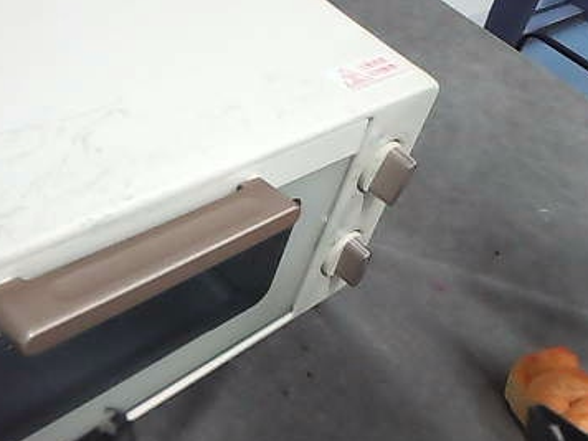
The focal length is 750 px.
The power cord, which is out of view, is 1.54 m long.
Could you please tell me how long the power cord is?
1.54 m
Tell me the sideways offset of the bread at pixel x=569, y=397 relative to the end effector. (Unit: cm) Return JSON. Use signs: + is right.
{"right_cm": 15.6}
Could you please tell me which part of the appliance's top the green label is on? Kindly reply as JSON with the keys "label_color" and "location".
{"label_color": "red or pink print, not green", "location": "near the right-hand front corner of the top"}
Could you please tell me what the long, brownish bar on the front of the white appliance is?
It is the handle of the appliance's door.
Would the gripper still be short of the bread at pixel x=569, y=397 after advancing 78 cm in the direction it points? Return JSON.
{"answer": false}
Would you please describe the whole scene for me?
A white countertop appliance with a windowed door and knobs on its front sits on a dark grey surface. Part of a golden-brown, bread-like item is visible in the lower right corner, and something blue is in the upper right corner.
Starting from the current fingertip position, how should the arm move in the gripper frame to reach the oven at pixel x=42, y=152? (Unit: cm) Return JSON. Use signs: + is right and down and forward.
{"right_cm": -11.6, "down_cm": -0.4, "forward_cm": 18.6}
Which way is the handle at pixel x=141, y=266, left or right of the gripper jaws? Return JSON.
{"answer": "left"}
